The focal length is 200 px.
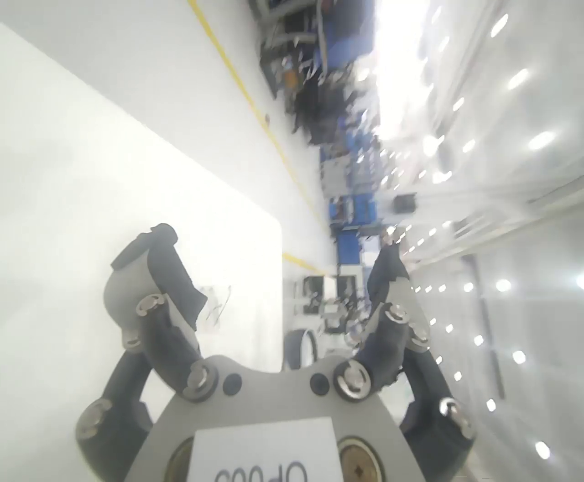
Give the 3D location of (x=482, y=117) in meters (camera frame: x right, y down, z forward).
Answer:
(4.194, -2.522, 4.228)

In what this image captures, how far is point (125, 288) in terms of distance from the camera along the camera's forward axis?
83mm

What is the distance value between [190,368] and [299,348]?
2.559 m

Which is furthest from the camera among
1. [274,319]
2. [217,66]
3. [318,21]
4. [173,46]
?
[318,21]

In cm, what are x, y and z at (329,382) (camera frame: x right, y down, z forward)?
(1.4, 4.2, 6.0)

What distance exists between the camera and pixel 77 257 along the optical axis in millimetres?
245

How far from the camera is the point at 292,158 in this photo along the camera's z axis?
3.371m

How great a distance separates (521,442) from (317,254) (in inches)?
191.41

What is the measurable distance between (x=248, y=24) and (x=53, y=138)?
2.955 m

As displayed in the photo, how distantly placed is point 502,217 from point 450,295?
2.499 m

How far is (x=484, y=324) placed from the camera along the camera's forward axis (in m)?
4.610

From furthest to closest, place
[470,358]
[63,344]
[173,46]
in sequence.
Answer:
[470,358]
[173,46]
[63,344]

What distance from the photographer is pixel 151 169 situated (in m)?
0.348

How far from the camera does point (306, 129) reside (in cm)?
435.3

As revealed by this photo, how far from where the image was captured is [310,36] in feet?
7.508

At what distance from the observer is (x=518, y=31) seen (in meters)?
3.485

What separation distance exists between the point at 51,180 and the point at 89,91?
138mm

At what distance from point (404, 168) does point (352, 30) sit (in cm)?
414.5

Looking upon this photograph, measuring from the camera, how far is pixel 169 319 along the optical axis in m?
0.076

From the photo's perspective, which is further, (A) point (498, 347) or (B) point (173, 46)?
(A) point (498, 347)

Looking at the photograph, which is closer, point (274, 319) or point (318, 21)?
point (274, 319)

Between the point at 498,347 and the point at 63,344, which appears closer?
the point at 63,344

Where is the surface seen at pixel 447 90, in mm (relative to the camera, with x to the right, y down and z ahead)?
(3866, -3458, 4732)
